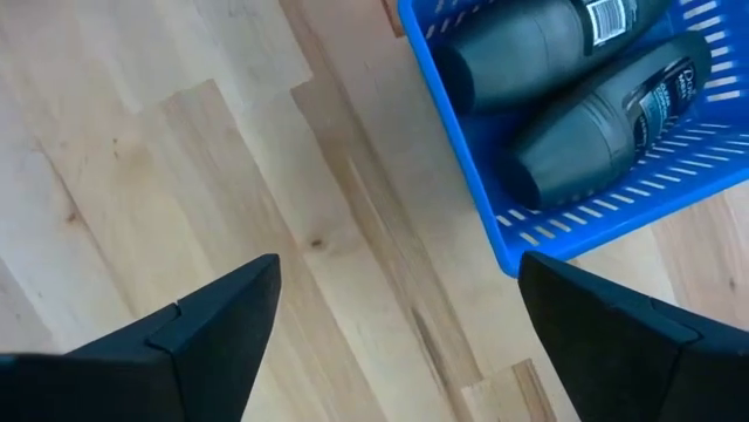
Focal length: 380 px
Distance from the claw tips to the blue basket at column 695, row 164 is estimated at 140 millimeters.
